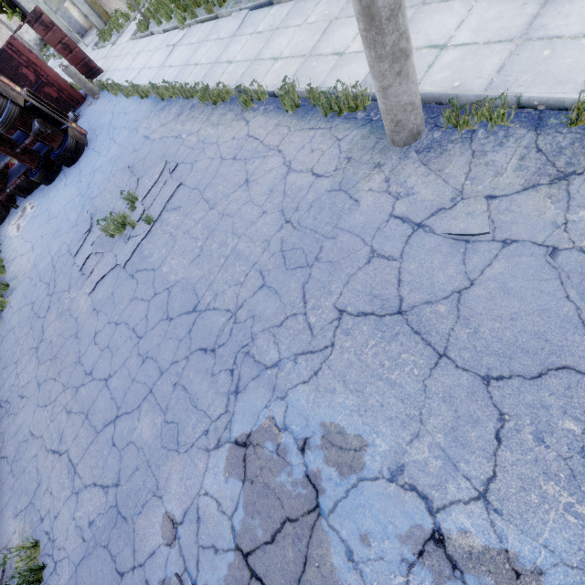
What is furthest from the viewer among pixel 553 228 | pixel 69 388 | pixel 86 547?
pixel 69 388

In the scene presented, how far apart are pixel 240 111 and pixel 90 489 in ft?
25.6

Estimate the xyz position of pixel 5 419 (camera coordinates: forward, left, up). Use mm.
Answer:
(6625, 6511, -2867)

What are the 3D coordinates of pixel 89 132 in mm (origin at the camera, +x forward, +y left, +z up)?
(12547, 8724, 6881)

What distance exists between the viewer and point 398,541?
251 centimetres

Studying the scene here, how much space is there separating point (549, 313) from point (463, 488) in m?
1.69

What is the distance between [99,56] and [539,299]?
25847mm

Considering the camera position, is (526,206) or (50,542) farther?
(50,542)

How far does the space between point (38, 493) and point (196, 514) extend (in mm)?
3684

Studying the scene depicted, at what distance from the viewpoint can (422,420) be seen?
2.76 metres

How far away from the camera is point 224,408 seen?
12.7ft

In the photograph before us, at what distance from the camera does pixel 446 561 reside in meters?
2.32

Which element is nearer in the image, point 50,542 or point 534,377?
point 534,377

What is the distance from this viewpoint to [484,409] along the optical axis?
2.57m

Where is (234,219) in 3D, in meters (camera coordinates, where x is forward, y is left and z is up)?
(5.32, 1.06, 1.32)

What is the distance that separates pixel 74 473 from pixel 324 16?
10246 mm

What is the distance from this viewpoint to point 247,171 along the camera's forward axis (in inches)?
225

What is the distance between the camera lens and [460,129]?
3.76 metres

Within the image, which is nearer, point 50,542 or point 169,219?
point 50,542

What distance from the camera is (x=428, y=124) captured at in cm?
403

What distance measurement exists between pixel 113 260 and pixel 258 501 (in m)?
6.16

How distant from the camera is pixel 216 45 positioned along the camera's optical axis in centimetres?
913

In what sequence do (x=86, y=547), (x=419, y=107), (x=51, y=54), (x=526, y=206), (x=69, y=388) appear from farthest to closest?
(x=51, y=54) > (x=69, y=388) > (x=86, y=547) > (x=419, y=107) > (x=526, y=206)
